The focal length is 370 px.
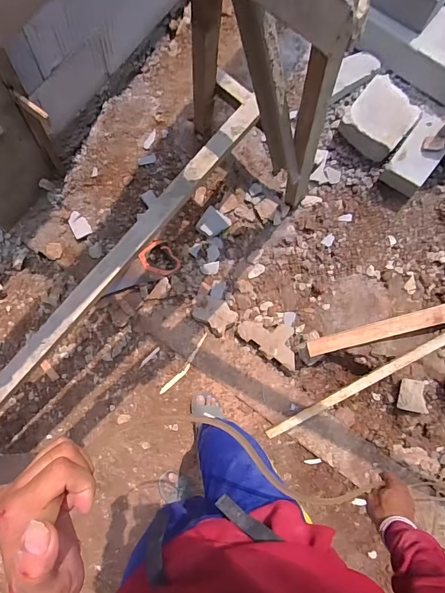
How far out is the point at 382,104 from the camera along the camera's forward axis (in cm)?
141.4

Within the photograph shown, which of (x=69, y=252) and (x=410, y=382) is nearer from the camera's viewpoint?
(x=410, y=382)

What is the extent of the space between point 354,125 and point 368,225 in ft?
1.105

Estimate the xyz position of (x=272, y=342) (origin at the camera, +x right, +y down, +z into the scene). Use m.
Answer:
(0.182, 0.196, 1.428)

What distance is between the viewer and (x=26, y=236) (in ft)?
5.122

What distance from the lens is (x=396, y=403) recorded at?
139.8 centimetres

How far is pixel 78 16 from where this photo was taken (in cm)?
134.4

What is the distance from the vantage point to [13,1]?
0.318 m

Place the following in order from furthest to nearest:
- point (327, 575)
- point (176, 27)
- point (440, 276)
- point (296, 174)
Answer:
point (176, 27) > point (440, 276) > point (296, 174) > point (327, 575)

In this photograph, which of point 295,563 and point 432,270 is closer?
point 295,563

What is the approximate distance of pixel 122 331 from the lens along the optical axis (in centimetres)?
147.5

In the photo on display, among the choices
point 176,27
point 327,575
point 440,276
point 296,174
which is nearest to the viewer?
point 327,575

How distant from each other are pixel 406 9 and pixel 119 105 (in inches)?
41.00

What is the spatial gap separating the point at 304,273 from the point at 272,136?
20.15 inches

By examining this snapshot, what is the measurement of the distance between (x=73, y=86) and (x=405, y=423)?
171.8 cm

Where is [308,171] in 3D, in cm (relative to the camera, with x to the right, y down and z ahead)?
(26.4, -37.4, 133.7)

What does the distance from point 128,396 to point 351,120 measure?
4.071 ft

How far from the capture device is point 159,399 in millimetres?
1378

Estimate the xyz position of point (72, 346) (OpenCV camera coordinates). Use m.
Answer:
(-0.605, 0.215, 1.430)

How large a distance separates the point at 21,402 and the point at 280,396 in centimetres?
101.0

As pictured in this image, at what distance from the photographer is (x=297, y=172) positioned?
1.267m

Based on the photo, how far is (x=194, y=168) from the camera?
4.118 ft
